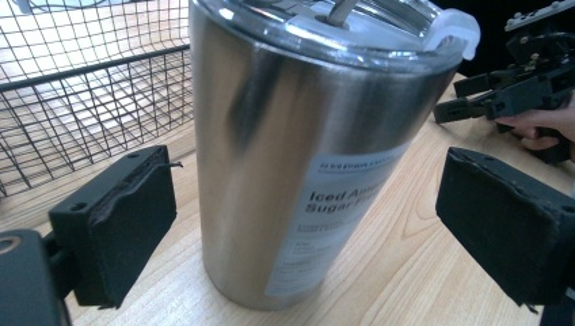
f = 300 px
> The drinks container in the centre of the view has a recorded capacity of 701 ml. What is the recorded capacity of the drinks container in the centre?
701 ml
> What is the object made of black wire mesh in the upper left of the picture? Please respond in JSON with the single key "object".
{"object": "wire basket"}
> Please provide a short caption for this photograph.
Metal tumbler between gripper jaws
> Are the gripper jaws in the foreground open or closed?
The gripper jaws are open.
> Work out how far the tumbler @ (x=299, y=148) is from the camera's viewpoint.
84 mm.
